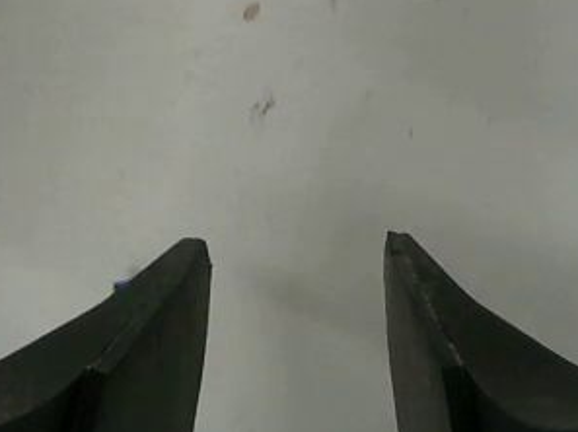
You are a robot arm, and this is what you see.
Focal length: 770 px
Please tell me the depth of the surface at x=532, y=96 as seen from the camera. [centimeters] 17.7 centimeters or so.
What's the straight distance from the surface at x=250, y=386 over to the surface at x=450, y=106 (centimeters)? approx 9.3 centimeters
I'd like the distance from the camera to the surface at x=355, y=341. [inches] It's 7.8 inches away.
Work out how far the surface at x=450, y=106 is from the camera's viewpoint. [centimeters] Depth: 18.5 centimeters.
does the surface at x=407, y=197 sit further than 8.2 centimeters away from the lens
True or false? true
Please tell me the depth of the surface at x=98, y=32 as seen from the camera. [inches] Roughly 9.2 inches.
